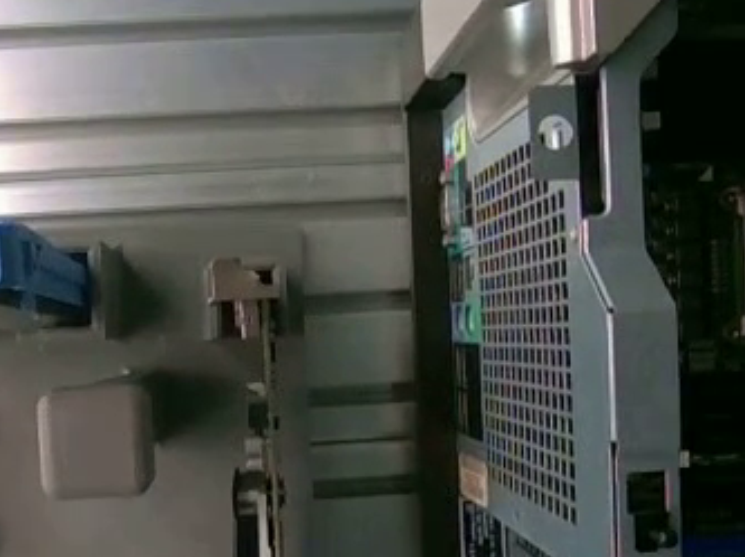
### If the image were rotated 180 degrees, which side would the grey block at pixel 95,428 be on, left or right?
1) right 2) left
1) right

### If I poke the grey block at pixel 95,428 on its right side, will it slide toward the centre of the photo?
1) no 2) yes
1) no

